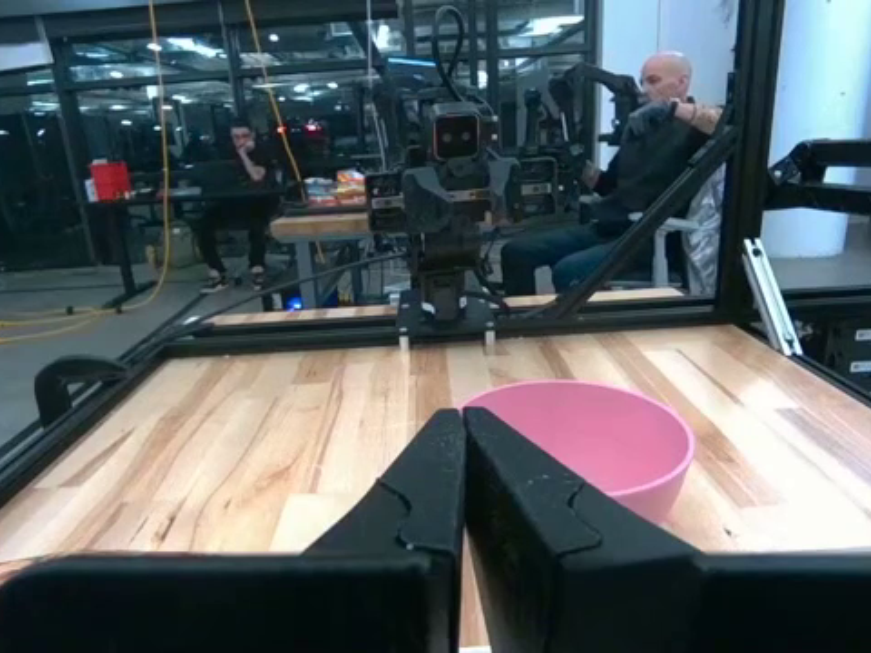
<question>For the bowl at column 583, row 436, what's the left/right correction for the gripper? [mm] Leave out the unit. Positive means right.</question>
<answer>110</answer>
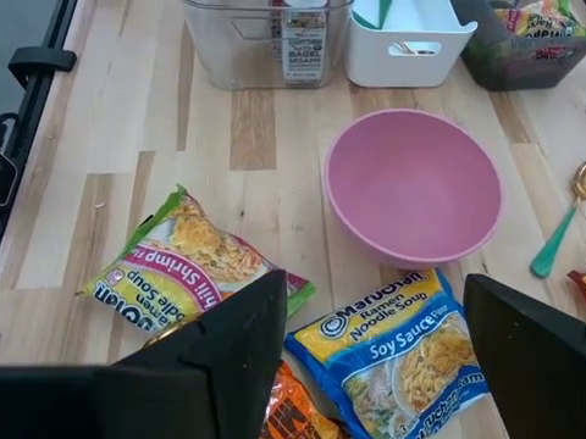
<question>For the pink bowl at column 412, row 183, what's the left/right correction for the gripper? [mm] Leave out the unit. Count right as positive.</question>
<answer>58</answer>
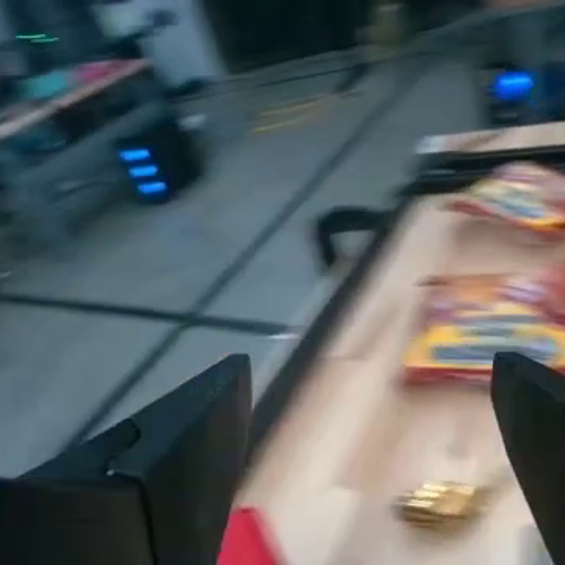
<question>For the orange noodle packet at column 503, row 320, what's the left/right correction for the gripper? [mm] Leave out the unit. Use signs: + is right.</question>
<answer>113</answer>
